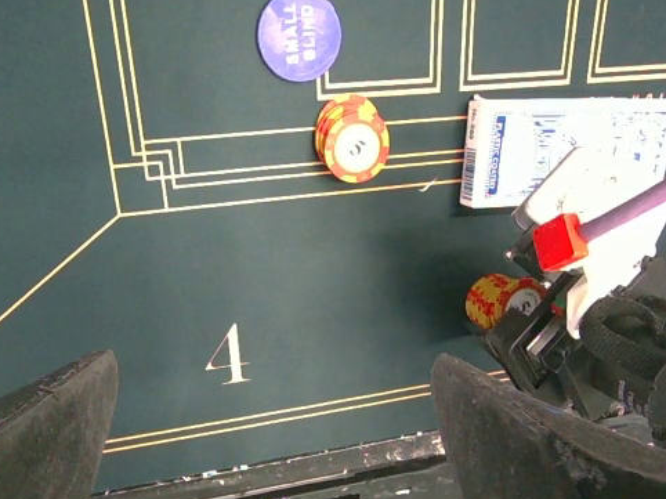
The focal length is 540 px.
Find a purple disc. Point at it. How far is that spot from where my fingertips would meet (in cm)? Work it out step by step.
Where the fingertips would meet: at (273, 366), depth ≈ 14.9 cm
Purple disc: at (300, 32), depth ≈ 30.0 cm
Forward = object depth − fingertip depth = 30.0 − 14.9 = 15.1 cm
Right of the fingertips ≈ 1.3 cm
Down from the fingertips ≈ -16.7 cm
Distance = √(forward² + right² + down²) = √(15.1² + 1.3² + (-16.7)²) = 22.6 cm
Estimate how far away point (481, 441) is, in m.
0.12
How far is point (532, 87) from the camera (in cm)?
34.5
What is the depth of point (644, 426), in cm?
48.1
